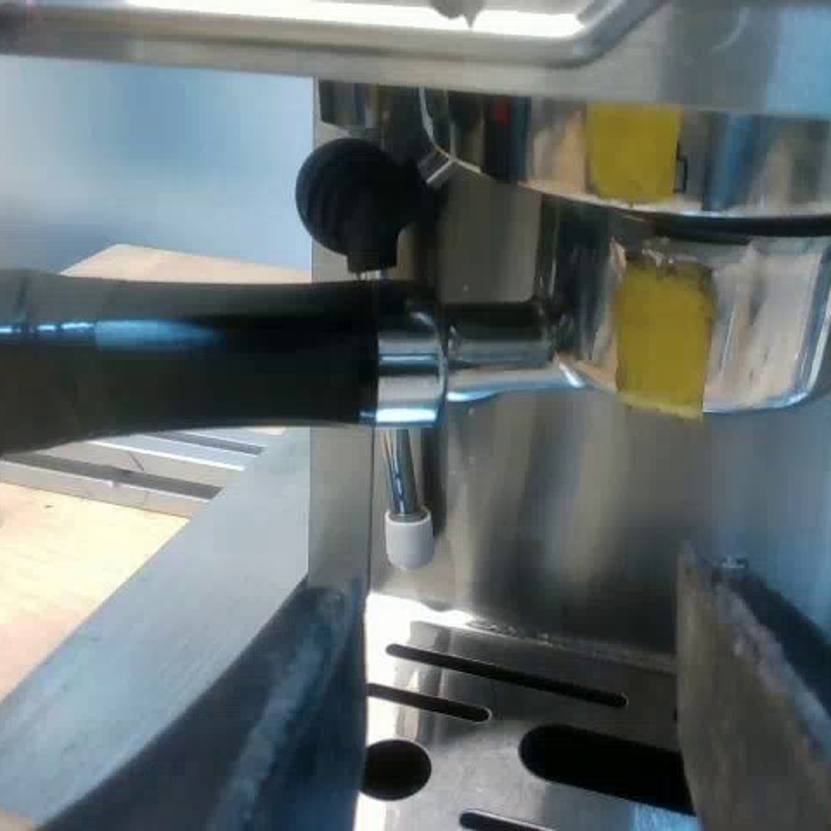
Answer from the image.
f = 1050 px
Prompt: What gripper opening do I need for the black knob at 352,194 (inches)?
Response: 1.1 in

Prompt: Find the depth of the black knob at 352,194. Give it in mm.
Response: 245 mm

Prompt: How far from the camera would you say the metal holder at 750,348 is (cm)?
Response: 17.3 cm

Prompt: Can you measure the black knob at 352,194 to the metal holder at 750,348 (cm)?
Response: 11.2 cm

